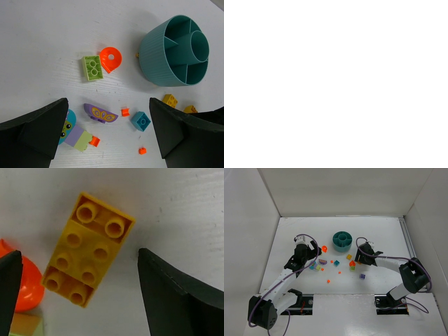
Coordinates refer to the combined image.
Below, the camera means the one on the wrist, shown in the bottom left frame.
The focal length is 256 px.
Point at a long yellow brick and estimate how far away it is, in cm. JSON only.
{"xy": [86, 249], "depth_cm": 13.6}
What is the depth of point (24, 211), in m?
0.159
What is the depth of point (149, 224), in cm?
14.3
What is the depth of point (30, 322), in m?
0.175
